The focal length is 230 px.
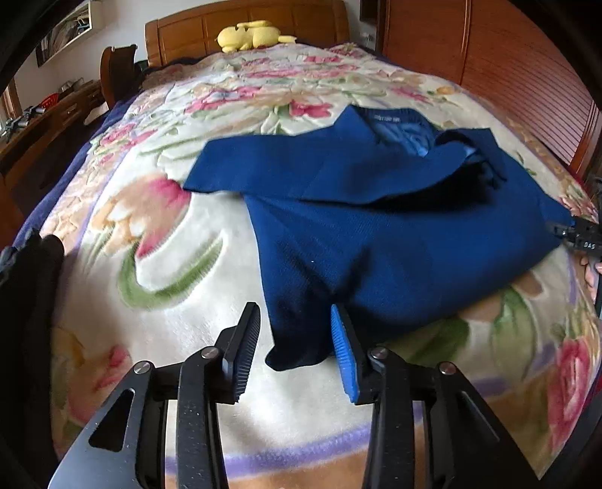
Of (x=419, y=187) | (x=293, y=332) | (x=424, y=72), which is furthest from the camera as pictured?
(x=424, y=72)

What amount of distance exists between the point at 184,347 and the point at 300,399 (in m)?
0.082

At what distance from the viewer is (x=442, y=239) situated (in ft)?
0.453

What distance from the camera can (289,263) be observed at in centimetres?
12.9

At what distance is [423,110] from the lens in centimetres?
41.5

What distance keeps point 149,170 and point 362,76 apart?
667 millimetres

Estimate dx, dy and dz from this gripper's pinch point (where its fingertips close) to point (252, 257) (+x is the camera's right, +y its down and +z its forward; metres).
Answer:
(-0.032, -0.031, 0.044)

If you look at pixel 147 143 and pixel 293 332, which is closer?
pixel 293 332

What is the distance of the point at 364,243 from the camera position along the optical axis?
0.136 m

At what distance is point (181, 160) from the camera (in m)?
0.273

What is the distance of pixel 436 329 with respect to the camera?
0.437 ft

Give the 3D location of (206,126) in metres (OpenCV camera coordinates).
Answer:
(-0.154, -0.217, 0.340)

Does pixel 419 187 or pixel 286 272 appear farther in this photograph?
pixel 419 187

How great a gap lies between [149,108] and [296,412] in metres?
0.853

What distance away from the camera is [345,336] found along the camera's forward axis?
89mm

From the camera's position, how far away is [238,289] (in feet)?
0.520

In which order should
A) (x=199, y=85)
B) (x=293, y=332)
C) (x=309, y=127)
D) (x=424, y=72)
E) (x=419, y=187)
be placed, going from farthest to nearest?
1. (x=424, y=72)
2. (x=199, y=85)
3. (x=309, y=127)
4. (x=419, y=187)
5. (x=293, y=332)

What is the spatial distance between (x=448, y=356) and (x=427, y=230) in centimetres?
9.0

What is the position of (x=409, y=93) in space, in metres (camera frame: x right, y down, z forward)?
(0.333, -0.465, 0.503)

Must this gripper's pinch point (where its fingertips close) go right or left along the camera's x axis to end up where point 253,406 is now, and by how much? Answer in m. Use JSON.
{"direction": "left", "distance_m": 0.024}

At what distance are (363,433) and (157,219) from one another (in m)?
0.251

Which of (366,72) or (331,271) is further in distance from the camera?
(366,72)

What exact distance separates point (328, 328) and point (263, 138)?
19.4 centimetres

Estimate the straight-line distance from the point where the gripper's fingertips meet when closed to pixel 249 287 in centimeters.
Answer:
4.4

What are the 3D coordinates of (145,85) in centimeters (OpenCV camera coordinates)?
(-78.3, -86.9, 78.1)

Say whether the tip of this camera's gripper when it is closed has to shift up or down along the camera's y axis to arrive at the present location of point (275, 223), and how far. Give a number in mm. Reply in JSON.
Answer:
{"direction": "up", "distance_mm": 53}

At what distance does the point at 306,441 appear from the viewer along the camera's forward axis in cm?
9.7
